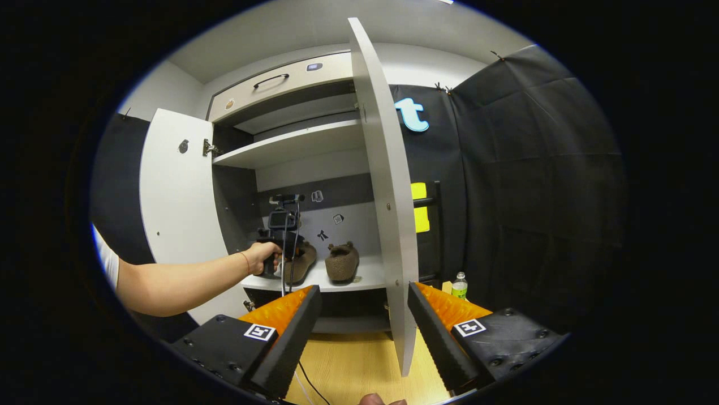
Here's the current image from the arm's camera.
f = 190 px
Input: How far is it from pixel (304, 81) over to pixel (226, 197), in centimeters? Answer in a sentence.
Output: As the crow flies, pixel (304, 81) to pixel (226, 197) is 48.0 cm.
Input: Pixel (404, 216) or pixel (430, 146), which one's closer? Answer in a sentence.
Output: Between pixel (430, 146) and pixel (404, 216), the lens is nearest to pixel (404, 216).
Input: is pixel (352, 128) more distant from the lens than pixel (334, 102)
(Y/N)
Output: N.
